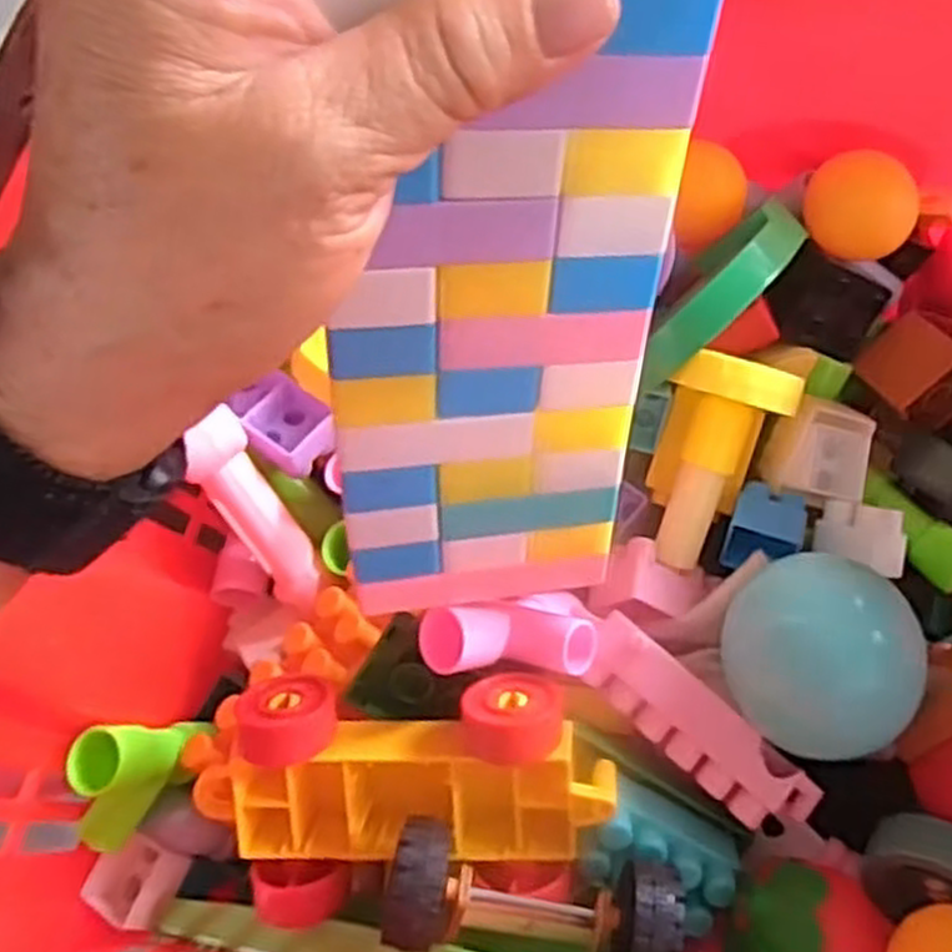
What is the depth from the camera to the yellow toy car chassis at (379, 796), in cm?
26.8
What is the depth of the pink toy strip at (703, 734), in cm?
28.4
